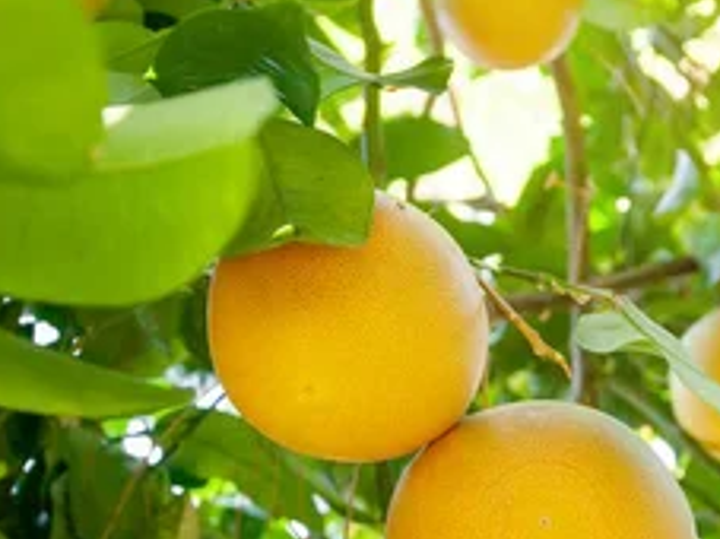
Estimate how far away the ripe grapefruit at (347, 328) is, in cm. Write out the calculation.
Opposite edges: (205, 328), (489, 328)
True size ≈ 12.1 cm
Size in the image = 489 − 205 = 284 px
Focal length ≈ 1510 px
Distance = focal length × true size / size in the image = 1510 × 12.1 / 284 = 64.3 cm
